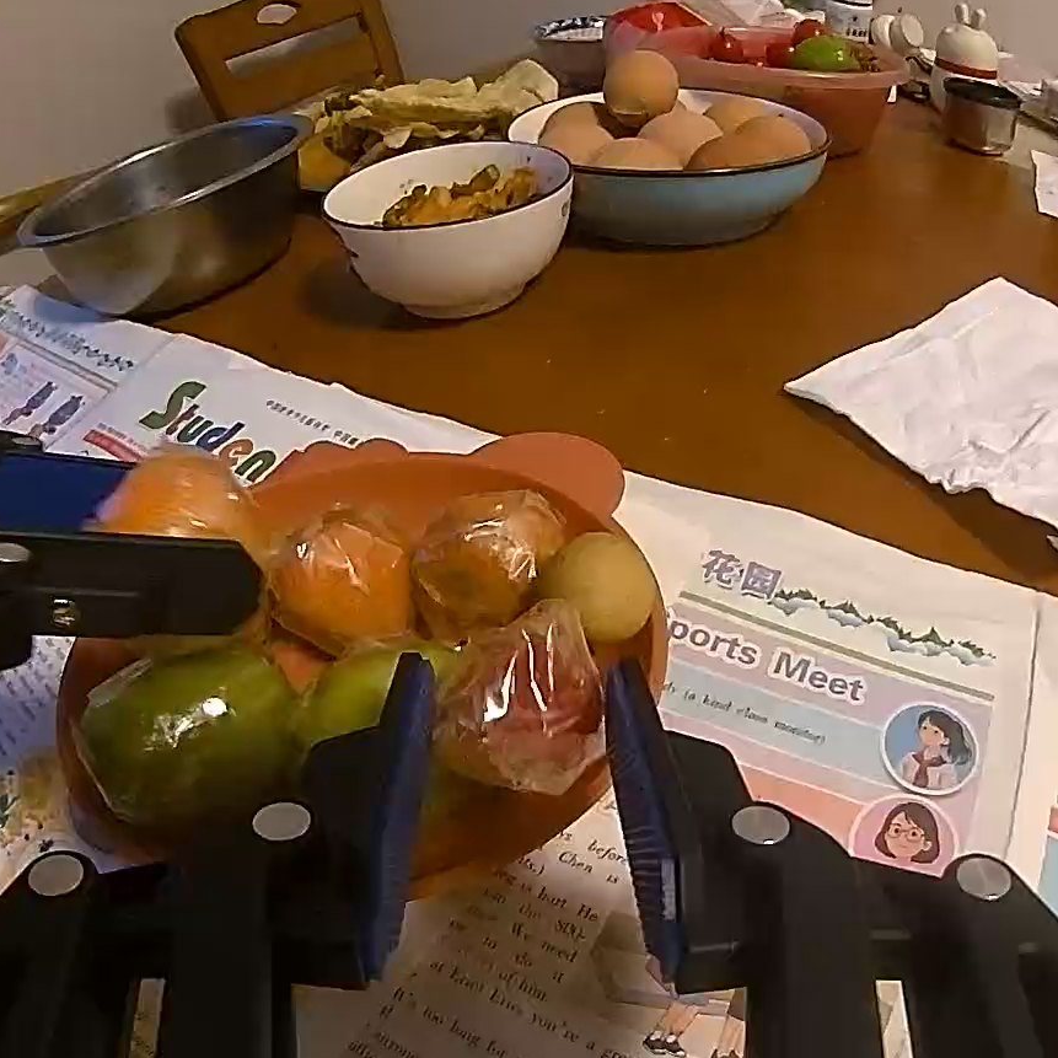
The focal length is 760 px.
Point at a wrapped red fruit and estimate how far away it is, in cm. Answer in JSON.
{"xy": [522, 699], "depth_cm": 11.6}
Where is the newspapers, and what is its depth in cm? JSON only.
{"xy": [836, 681], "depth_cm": 18.3}
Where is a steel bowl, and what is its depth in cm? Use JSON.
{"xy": [166, 208], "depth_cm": 32.1}
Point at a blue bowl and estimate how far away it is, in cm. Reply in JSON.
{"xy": [694, 195], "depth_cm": 33.2}
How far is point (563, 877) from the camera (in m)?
0.153
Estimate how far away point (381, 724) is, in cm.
10.1
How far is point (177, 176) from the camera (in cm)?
45.0
